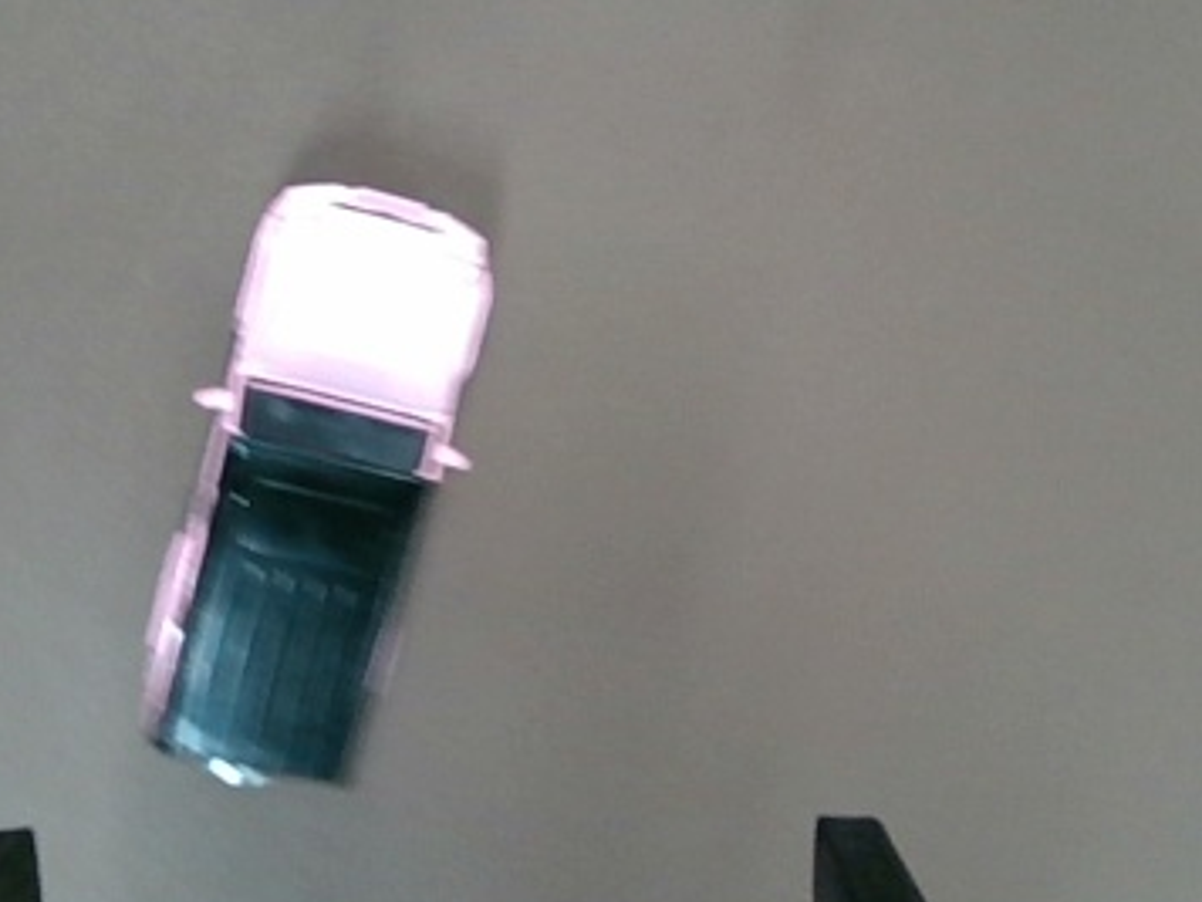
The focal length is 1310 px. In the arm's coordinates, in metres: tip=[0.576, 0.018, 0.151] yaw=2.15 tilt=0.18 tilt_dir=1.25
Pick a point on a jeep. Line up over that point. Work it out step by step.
Jeep: pixel (315, 498)
Spot straight below the gripper: (404, 533)
Gap right in the picture ≈ -0.018 m
Gap up in the picture ≈ 0.009 m
Picture right, in the arm's axes = (cos(yaw), sin(yaw)) = (cos(2.15), sin(2.15)) = (-0.547, 0.837)
Picture up, in the arm's axes = (-sin(yaw), cos(yaw)) = (-0.837, -0.547)
Move = gap right * picture right + gap up * picture up = -0.018 * (-0.547, 0.837) + 0.009 * (-0.837, -0.547) = (0.002, -0.020) m
Goal = tip + move = (0.576, 0.018) + (0.002, -0.020) = (0.578, -0.002) m
Distance to move = sqrt(0.002^2 + (-0.020)^2) = 0.02010 m
Lined up before moving (within 0.02 m)? 0.02010 >= 0.02, so no
